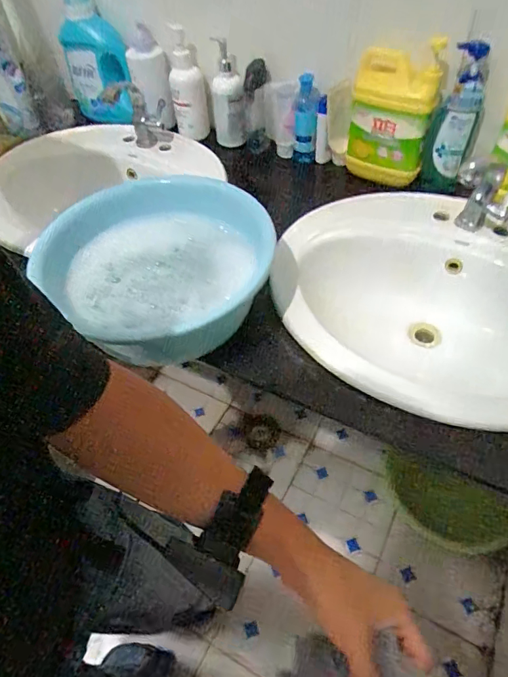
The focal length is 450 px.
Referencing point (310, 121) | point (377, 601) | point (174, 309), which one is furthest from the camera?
point (310, 121)

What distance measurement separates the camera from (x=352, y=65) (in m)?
0.834

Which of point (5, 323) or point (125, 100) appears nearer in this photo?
point (5, 323)

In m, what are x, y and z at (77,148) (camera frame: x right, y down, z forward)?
(-0.414, -0.445, 1.043)

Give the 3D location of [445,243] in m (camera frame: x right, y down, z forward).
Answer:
(0.324, -0.161, 0.754)

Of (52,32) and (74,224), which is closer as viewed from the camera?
(74,224)

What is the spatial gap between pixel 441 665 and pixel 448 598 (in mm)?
144

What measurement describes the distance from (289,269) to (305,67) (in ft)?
1.467

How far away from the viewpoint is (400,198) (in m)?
0.796

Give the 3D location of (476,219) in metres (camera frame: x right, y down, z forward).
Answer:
(0.367, -0.196, 0.735)

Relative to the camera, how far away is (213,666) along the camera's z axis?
3.408ft

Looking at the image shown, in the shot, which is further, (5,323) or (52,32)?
(52,32)

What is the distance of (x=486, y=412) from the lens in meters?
0.555

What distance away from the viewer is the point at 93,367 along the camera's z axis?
37.1 centimetres

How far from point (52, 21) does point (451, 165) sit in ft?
3.104

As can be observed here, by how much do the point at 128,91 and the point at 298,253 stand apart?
56.0 centimetres

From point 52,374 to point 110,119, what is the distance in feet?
3.013

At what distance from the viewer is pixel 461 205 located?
0.777 metres

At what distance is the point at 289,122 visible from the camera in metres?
0.907

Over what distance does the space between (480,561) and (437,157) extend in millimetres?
930

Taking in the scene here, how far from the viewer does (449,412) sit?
558mm

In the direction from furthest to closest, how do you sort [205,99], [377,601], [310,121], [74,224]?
[205,99], [310,121], [74,224], [377,601]

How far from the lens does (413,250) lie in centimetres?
77.1
